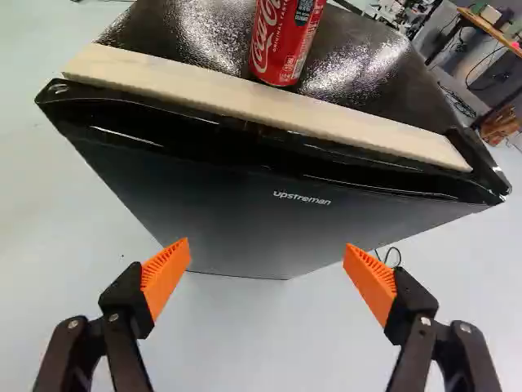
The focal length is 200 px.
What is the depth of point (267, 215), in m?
0.280
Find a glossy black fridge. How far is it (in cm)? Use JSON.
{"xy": [236, 213], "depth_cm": 27.9}
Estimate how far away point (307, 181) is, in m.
0.204
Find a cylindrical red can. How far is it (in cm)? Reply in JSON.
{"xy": [283, 41], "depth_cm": 17.0}
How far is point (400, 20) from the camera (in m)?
1.907
